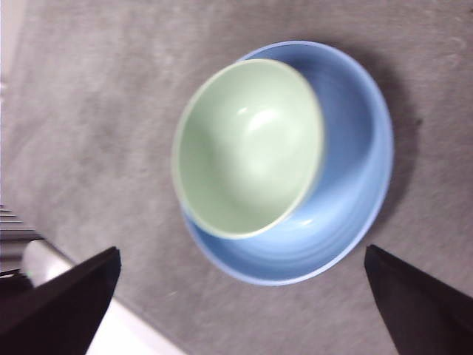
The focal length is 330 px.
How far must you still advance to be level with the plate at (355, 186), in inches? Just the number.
5.3
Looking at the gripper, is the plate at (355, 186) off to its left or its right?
right
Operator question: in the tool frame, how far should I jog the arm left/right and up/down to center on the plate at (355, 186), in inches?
3.4 right, 1.1 down
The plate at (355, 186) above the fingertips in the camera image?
yes
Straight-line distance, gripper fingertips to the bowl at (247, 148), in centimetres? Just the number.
19.8
